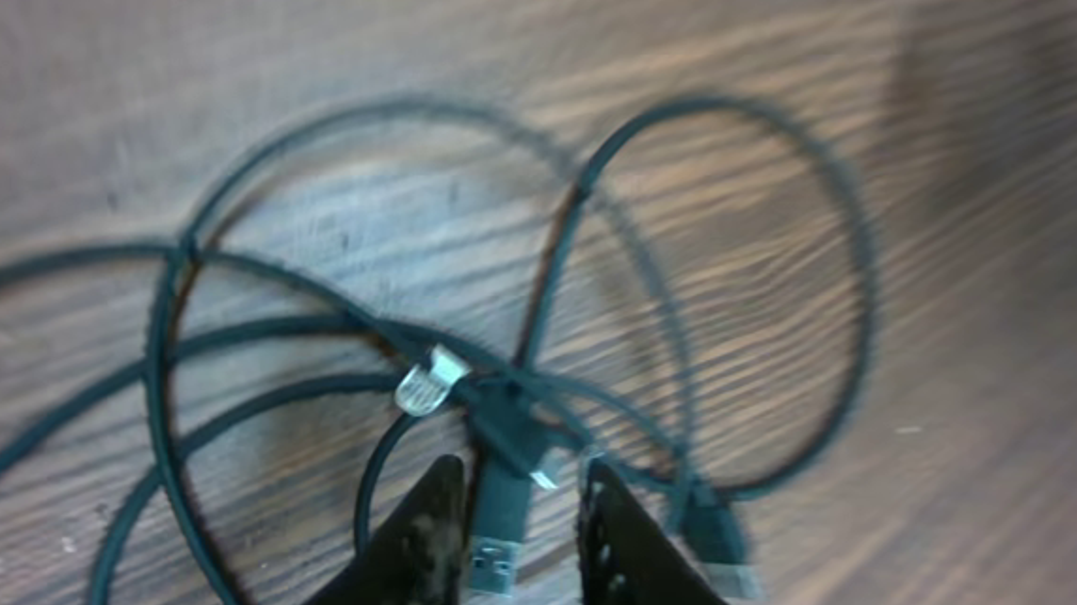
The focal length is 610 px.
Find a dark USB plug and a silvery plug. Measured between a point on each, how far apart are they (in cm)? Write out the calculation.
Dark USB plug: at (490, 541), depth ≈ 14.2 cm
Silvery plug: at (428, 387), depth ≈ 14.0 cm
Difference in the image plane ≈ 3.9 cm
Depth difference = 14.2 - 14.0 = 0.2 cm
Distance = √(difference in the image plane² + depth difference²) = √(3.9² + 0.2²) = 3.9 cm
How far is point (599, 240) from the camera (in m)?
0.175
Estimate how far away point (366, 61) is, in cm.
16.4
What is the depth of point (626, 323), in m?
0.173
